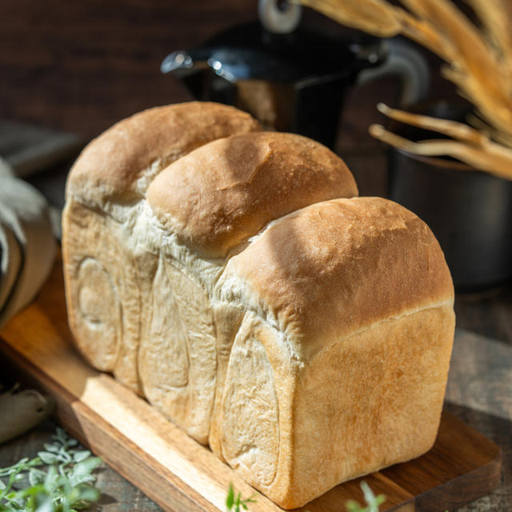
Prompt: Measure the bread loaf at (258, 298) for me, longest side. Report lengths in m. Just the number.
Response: 0.191

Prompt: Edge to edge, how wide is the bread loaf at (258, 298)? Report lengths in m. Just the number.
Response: 0.125

